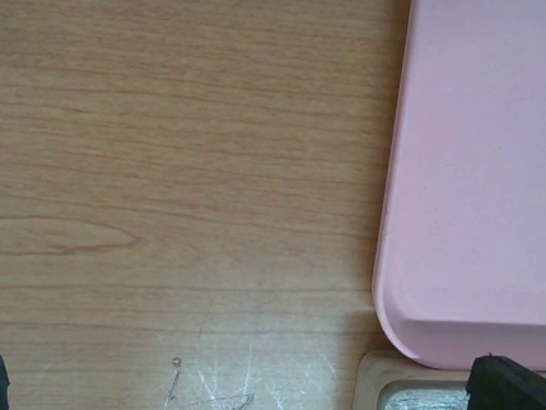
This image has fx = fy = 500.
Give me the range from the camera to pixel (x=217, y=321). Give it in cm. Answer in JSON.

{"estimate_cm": 18.8}

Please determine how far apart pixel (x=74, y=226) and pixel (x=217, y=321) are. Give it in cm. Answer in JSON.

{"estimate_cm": 6.3}

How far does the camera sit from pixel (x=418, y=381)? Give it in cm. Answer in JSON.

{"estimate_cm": 18.2}

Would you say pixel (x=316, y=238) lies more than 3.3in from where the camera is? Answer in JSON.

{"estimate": true}

